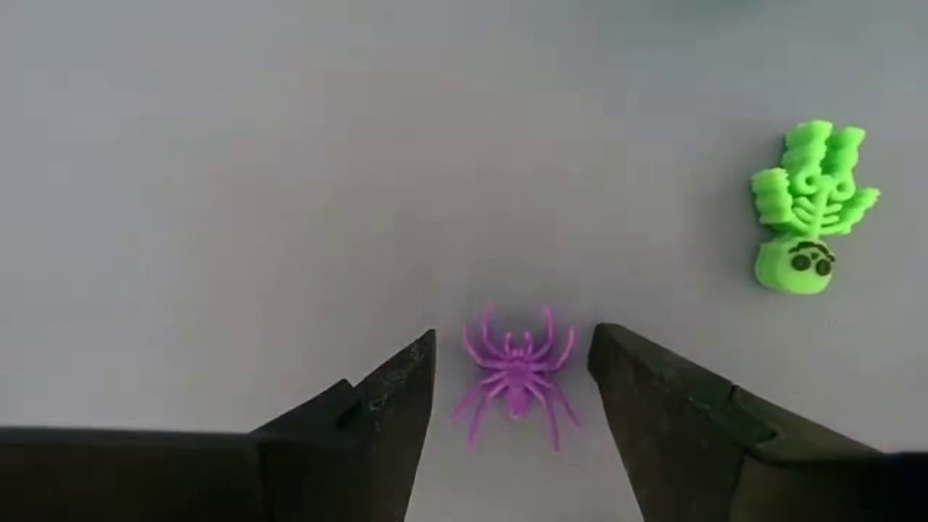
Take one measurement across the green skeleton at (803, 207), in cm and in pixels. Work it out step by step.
Real size: about 3.1 cm
Edge pixels: (760, 282), (850, 128)
Apparent size = sqrt((850 - 760)^2 + (282 - 128)^2) = 178 px
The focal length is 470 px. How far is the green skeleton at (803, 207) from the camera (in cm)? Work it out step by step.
Distance = focal length * real size / apparent size = 470 * 3.1 / 178 = 8.2 cm
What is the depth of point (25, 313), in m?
0.106
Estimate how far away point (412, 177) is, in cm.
9.8
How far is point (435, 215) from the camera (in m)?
0.098
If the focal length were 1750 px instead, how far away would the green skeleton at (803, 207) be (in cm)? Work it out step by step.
Distance = focal length * real size / apparent size = 1750 * 3.1 / 178 = 30.5 cm
